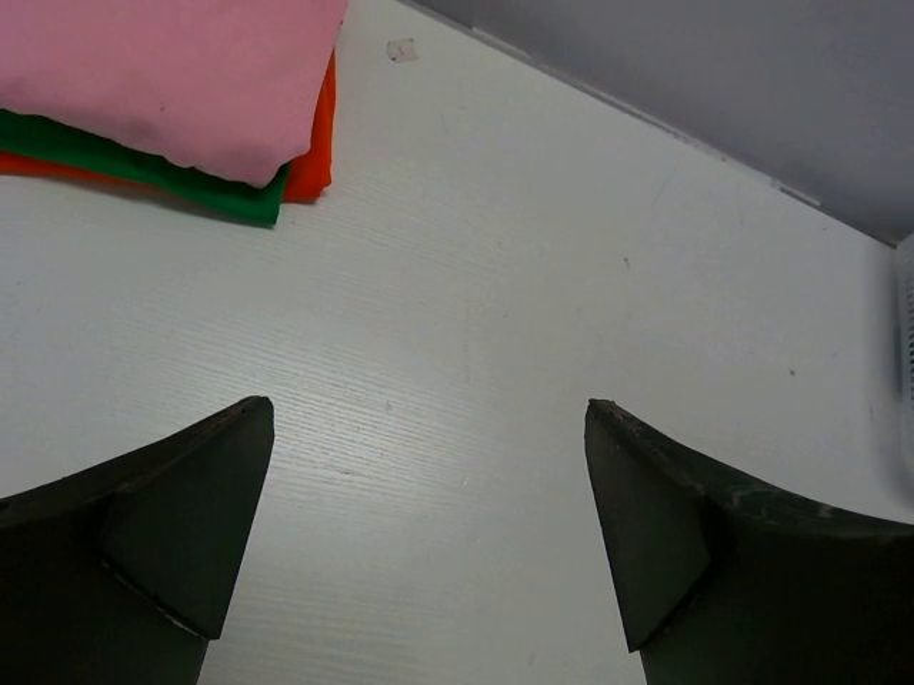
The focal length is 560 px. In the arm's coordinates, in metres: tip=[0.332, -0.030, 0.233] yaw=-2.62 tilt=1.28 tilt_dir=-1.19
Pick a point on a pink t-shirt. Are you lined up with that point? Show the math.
Pink t-shirt: pixel (204, 84)
Where the gripper would land if lowered vertically: (294, 493)
Error right in the image ≈ -0.085 m
Error up in the image ≈ 0.218 m
Image right, in the arm's axes = (cos(yaw), sin(yaw)) = (cos(-2.62), sin(-2.62)) = (-0.867, -0.498)
Image up, in the arm's axes = (-sin(yaw), cos(yaw)) = (0.498, -0.867)
Move = error right × image right + error up × image up = -0.085 × (-0.867, -0.498) + 0.218 × (0.498, -0.867) = (0.182, -0.147) m
Goal = tip + move = (0.332, -0.030) + (0.182, -0.147) = (0.514, -0.177) m
Distance to move = √(0.182² + (-0.147)²) = 0.234 m
Lined up (within 0.02 m)? 0.234 ≥ 0.02, so no
